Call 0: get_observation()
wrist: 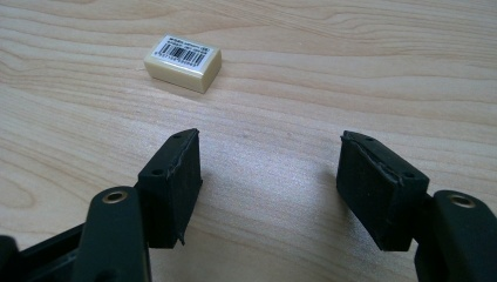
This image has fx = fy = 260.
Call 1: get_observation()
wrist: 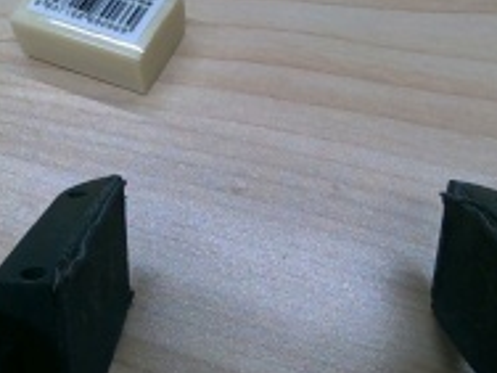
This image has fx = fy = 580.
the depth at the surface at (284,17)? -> 14 cm.
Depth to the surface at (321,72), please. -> 13 cm.
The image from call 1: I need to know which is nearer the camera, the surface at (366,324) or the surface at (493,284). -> The surface at (493,284).
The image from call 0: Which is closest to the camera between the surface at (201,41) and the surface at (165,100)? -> The surface at (165,100).
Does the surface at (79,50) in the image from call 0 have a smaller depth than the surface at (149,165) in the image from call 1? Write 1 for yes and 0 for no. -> 0
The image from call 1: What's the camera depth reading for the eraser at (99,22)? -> 12 cm.
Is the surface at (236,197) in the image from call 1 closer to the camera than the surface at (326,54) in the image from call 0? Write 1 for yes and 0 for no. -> 1
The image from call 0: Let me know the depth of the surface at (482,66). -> 14 cm.
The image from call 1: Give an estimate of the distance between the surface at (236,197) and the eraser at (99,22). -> 5 cm.
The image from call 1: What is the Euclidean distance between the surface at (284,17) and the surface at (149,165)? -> 5 cm.
